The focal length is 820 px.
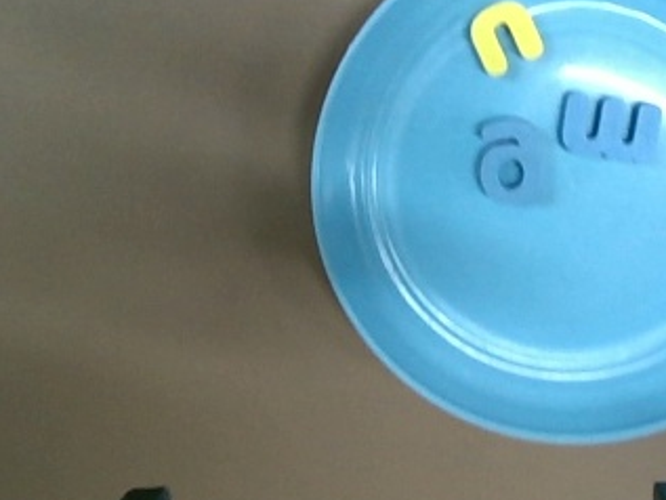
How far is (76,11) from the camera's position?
12.78 inches

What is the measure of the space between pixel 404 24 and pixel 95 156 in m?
0.137

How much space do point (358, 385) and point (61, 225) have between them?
0.448ft

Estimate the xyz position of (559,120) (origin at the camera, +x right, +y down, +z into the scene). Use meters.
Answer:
(0.086, -0.049, 0.297)

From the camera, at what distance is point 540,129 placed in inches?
11.76

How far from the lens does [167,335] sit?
0.356 m

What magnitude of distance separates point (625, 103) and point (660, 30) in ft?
0.098

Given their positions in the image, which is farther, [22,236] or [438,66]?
[22,236]

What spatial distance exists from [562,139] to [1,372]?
0.255 meters

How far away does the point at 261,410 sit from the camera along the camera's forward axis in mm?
358

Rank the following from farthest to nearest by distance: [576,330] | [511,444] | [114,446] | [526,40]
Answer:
[114,446] → [511,444] → [576,330] → [526,40]

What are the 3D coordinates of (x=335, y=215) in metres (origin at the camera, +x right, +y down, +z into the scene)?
(0.002, -0.013, 0.307)

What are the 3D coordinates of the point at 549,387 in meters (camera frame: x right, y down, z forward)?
(0.086, 0.055, 0.319)

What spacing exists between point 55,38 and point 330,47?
10.7 centimetres

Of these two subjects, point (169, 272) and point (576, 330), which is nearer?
point (576, 330)

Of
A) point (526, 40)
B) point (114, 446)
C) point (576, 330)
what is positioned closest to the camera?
point (526, 40)

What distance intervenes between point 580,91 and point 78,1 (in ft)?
0.637

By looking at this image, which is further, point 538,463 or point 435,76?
point 538,463

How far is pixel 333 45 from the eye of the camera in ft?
1.019

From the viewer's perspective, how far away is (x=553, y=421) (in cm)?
31.5

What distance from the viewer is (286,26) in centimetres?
31.2

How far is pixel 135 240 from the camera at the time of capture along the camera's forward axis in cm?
34.6

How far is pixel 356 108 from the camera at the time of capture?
0.297 metres
